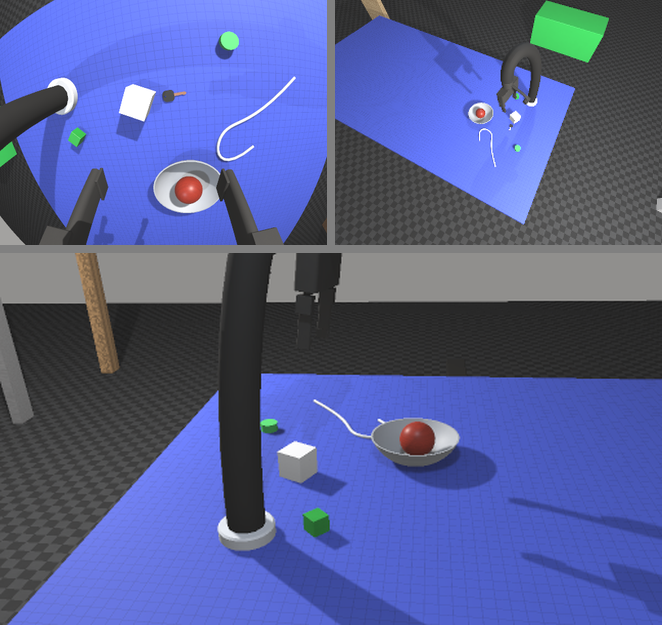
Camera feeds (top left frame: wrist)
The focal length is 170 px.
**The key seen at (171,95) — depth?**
34.1 cm, roughly.

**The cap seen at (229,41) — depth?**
28.0 cm, roughly.

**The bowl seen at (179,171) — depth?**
39.9 cm, roughly.

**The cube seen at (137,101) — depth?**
30.2 cm, roughly.

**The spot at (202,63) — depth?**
31.7 cm, roughly.

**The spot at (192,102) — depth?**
34.5 cm, roughly.

